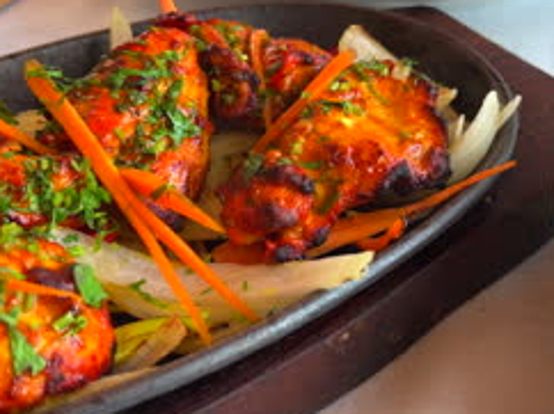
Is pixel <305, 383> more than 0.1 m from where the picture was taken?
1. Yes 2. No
1
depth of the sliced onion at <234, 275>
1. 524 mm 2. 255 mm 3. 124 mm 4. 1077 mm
2
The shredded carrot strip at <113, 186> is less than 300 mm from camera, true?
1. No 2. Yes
2
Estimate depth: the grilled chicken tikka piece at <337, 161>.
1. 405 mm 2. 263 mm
2
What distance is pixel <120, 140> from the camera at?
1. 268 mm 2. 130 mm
1
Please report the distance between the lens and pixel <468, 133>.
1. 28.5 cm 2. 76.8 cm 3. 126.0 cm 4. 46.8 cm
1
